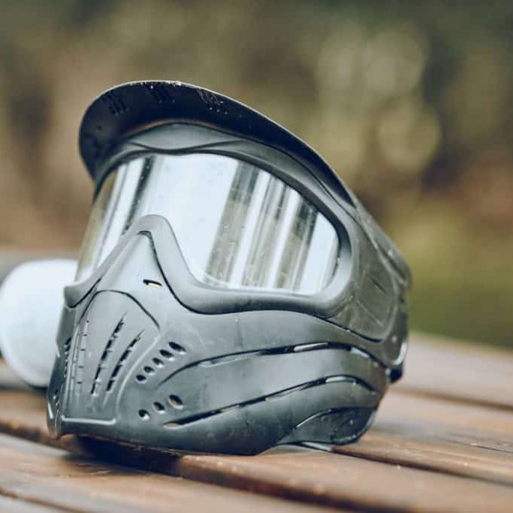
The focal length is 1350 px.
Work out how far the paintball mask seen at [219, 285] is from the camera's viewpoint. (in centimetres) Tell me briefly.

The depth of the paintball mask seen at [219, 285] is 83.9 centimetres.

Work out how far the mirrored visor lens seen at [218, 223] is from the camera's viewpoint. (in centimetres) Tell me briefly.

The depth of the mirrored visor lens seen at [218, 223] is 84.4 centimetres.

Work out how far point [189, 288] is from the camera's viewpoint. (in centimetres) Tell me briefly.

The depth of point [189, 288] is 83.2 centimetres.

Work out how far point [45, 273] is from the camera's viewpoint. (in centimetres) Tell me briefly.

The depth of point [45, 273] is 100.1 centimetres.

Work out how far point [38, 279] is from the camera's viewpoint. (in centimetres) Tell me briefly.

The depth of point [38, 279] is 99.5 centimetres.

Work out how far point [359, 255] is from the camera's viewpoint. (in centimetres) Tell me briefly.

The depth of point [359, 255] is 87.2 centimetres.

